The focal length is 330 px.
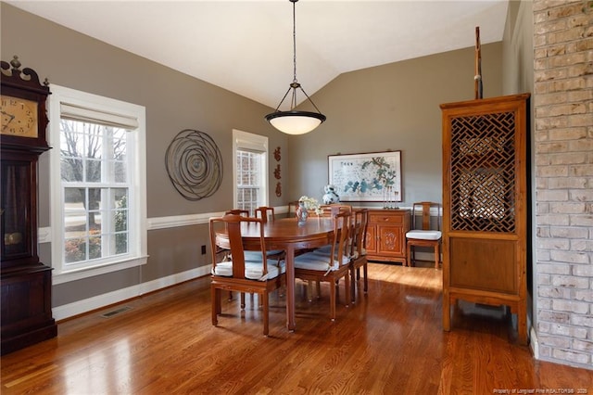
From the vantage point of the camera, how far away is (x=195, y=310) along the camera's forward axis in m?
3.31

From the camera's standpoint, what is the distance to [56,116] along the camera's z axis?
297cm

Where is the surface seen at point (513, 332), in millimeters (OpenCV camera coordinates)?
(1755, 1089, 2701)

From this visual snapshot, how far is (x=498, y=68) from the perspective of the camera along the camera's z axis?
192 inches

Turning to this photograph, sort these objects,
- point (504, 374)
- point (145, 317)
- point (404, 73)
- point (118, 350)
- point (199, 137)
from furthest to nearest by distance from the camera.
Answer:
point (404, 73) > point (199, 137) > point (145, 317) > point (118, 350) > point (504, 374)

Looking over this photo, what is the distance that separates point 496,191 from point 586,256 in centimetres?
72

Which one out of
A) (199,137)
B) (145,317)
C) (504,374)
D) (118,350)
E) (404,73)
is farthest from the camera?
(404,73)

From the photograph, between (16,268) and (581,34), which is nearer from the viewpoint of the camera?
(581,34)

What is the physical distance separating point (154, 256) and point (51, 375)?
72.8 inches

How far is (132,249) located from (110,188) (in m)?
0.72

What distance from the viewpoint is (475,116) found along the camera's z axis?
265 centimetres

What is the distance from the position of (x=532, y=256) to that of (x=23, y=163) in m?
3.95

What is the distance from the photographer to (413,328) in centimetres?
281

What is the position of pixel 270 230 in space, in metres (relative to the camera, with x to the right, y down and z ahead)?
(-0.25, 0.31, 3.18)

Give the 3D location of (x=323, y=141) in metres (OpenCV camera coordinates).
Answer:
(0.51, -1.04, 6.21)

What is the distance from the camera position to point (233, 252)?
2766mm

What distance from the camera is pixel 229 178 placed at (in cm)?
503

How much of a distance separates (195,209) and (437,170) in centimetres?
371

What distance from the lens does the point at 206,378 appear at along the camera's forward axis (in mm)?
2086

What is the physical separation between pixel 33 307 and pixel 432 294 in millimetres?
3709

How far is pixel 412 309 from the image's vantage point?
10.7 feet

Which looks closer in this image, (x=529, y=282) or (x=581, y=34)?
(x=581, y=34)

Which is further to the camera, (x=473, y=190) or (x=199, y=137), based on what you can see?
(x=199, y=137)
